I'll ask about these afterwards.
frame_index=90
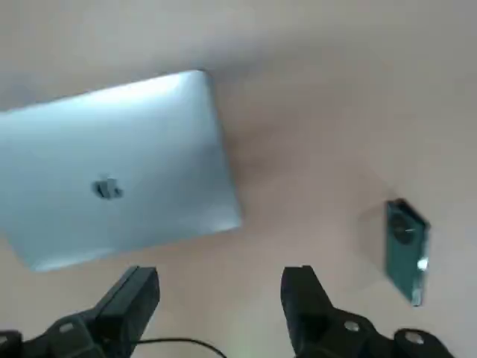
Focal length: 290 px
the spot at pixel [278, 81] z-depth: 335 mm
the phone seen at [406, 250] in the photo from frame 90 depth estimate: 420 mm
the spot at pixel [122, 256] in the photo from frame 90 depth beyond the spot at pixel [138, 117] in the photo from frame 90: 91 mm
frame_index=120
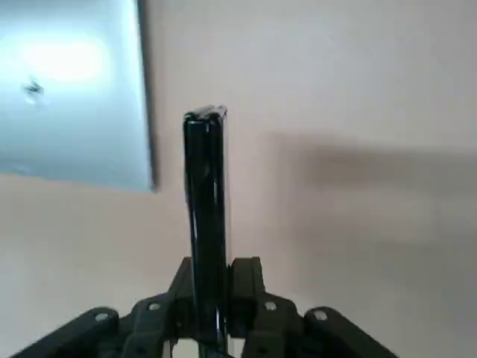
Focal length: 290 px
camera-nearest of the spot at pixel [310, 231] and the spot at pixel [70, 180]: the spot at pixel [310, 231]
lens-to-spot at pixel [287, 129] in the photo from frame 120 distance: 247 mm
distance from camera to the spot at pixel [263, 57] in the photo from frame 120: 238 mm
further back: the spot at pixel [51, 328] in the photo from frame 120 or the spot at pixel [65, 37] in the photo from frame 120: the spot at pixel [51, 328] in the photo from frame 120
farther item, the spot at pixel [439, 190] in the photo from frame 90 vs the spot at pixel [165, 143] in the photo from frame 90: the spot at pixel [439, 190] in the photo from frame 90
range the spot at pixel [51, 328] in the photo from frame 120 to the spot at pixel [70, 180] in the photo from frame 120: 272 mm
